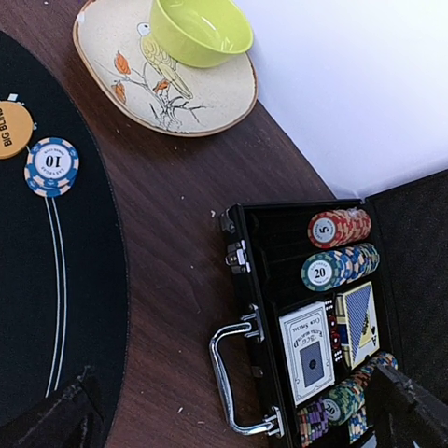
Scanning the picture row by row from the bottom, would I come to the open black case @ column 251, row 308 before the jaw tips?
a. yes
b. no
b.

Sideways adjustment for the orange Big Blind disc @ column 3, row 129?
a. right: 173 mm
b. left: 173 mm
b.

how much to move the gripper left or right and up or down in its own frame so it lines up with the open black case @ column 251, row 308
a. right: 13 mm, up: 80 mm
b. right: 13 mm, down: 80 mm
b.

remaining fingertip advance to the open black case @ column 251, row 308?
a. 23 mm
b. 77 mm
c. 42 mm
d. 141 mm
d.

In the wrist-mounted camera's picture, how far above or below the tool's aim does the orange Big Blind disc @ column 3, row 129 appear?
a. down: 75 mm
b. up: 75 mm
b.

